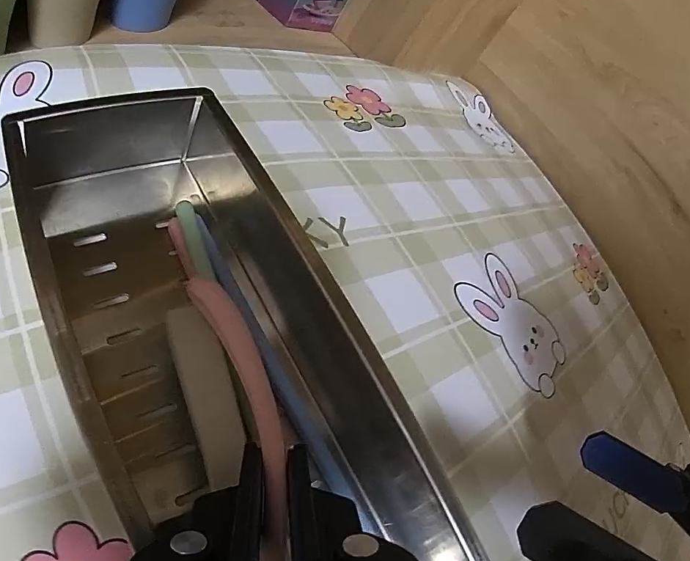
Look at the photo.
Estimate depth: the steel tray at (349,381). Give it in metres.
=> 0.153 meters
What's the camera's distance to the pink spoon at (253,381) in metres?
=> 0.135 meters
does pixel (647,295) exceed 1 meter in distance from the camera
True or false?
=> False
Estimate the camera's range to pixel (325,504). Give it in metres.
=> 0.087 meters
